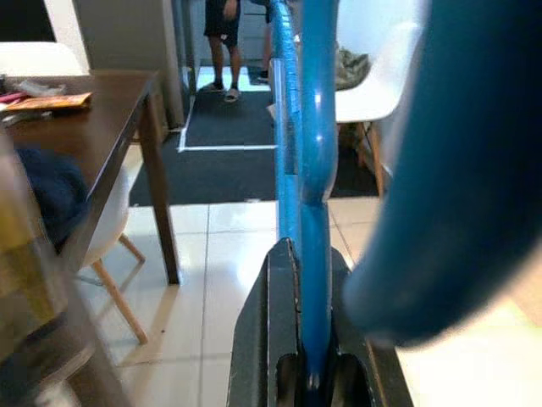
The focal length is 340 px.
Say the depth of the dark table near (76, 89). In inches, please. Round it. Leave out the unit. Answer: 32
Which lies at a shorter distance from the camera: pixel (304, 188) or pixel (120, 308)? Answer: pixel (304, 188)
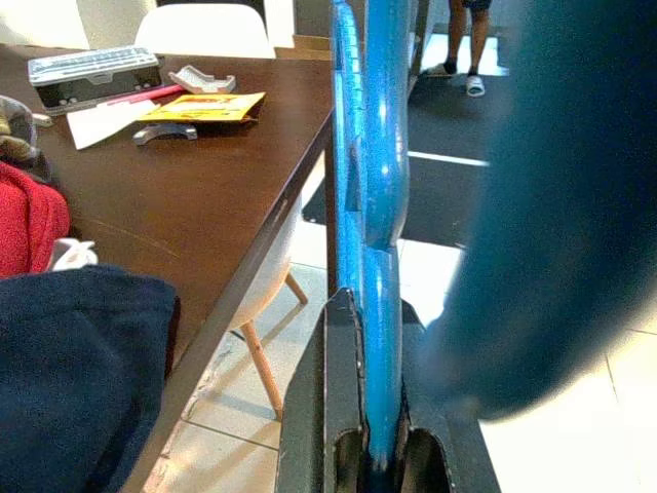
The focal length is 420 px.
Say the depth of the blue bar near (381, 391). In inches, please. Round it. Leave out the unit. Answer: 3
Which lies at a shorter distance from the camera: pixel (26, 252) or pixel (199, 33)? Answer: pixel (26, 252)
